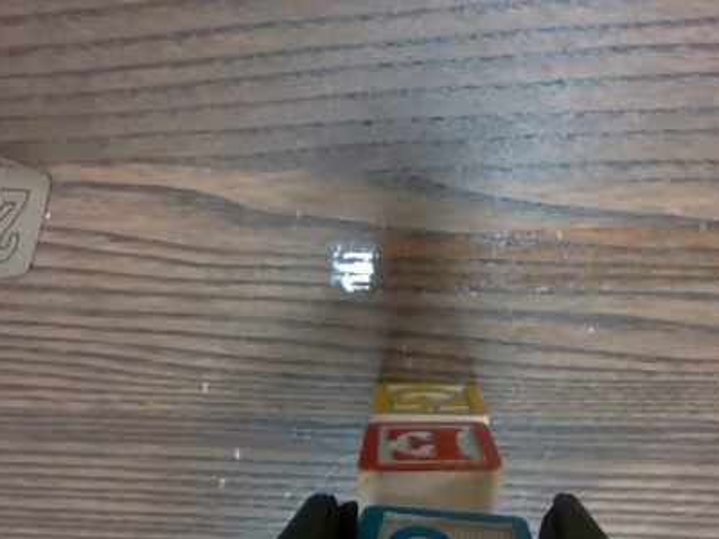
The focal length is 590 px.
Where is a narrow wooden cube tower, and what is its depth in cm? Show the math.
Position in the image: (428, 460)
Edges: (364, 446), (496, 448)
Size in the image = √((496 - 364)² + (448 - 446)²) = 132 px
True size ≈ 2.9 cm
Depth = focal length × true size / size in the image = 590 × 2.9 / 132 = 13.0 cm
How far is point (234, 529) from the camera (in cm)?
18.3
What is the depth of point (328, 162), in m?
0.164
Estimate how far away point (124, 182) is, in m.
0.164
